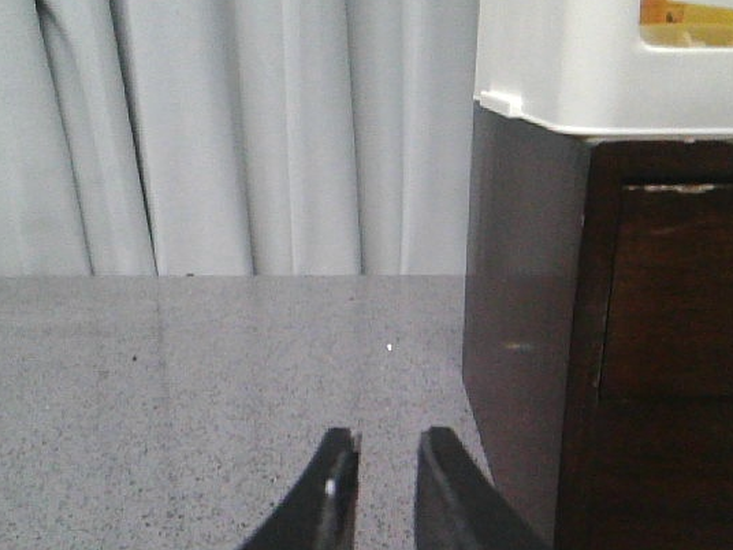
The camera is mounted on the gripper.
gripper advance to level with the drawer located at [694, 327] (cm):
12.4
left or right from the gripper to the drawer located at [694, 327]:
right
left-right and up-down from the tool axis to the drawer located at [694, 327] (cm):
11.2 right, 2.9 down
